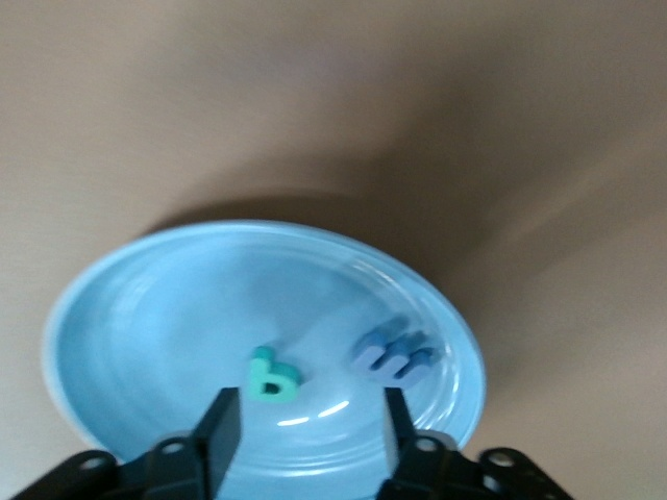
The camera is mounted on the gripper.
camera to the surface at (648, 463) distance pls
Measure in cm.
approximately 25.3 cm
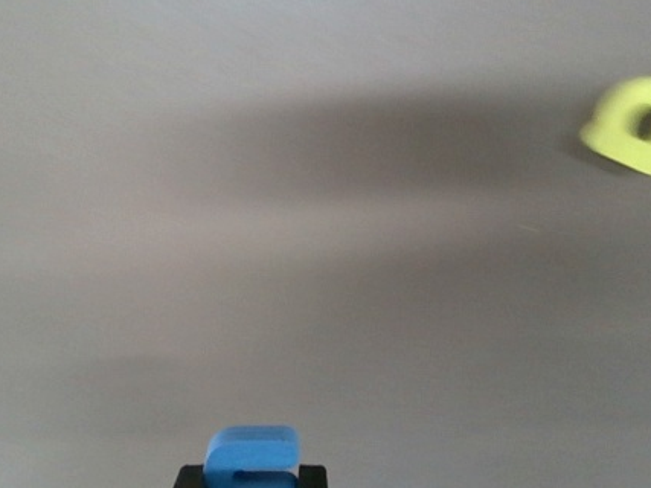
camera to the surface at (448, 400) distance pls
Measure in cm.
approximately 22.3 cm
